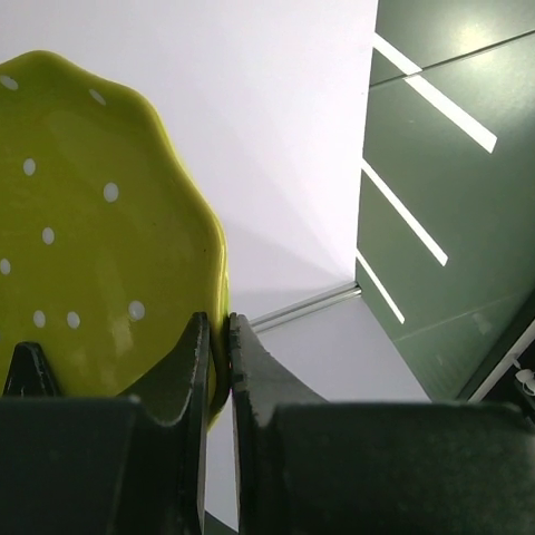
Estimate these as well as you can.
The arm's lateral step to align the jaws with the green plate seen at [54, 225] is 73 millimetres left.
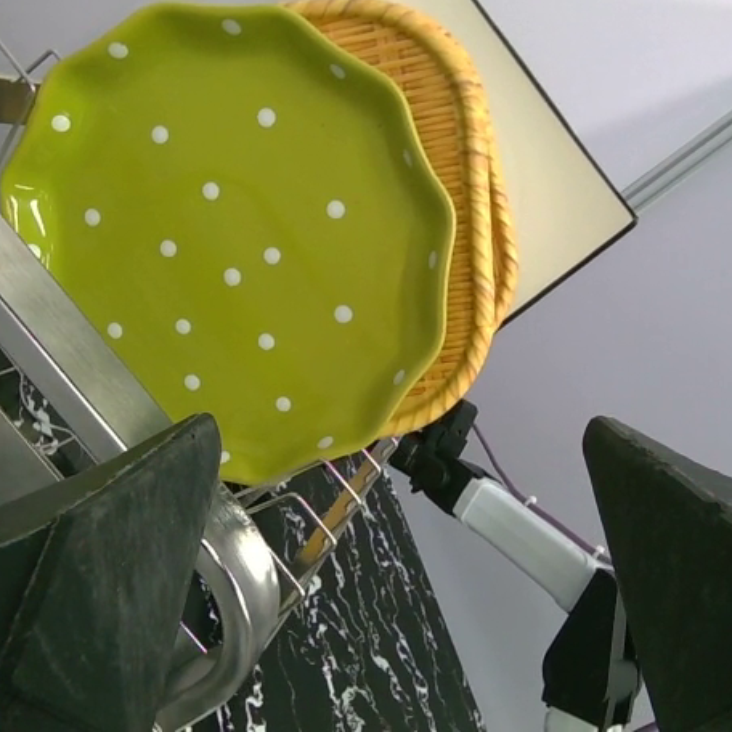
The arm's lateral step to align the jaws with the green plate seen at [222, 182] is 80 millimetres left.
